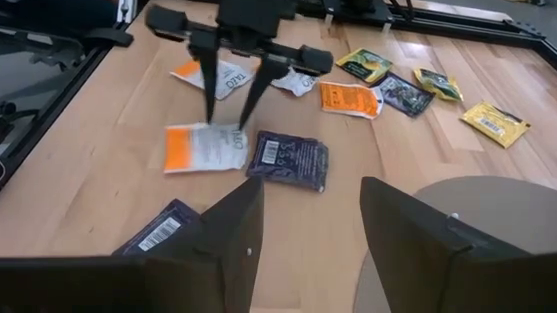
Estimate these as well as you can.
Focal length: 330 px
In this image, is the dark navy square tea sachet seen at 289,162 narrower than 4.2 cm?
No.
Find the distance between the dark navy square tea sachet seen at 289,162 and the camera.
Roughly 32 cm.
